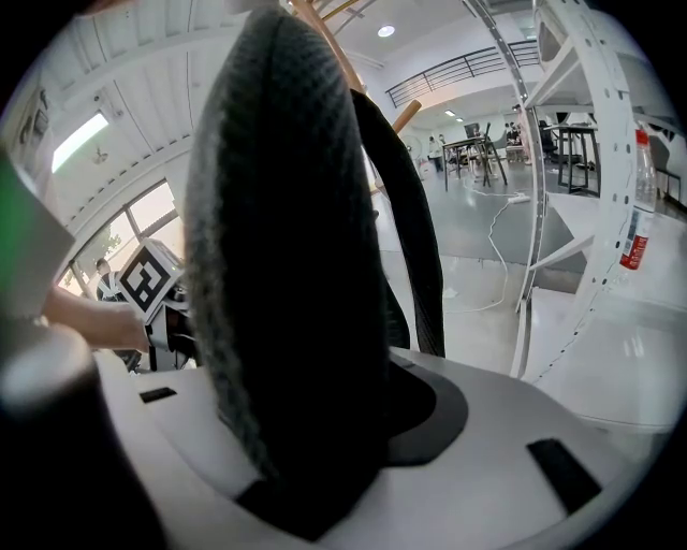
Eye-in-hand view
measured depth of point (438, 133): 127.6 inches
nearer item, point (483, 188) vs point (465, 290): point (465, 290)
point (419, 141) observed depth: 146.5 inches
point (465, 290) to point (483, 188) straight line: 74.6 inches
measured depth of point (482, 333): 26.1 inches
point (483, 272) distance from viewpoint: 29.7 inches
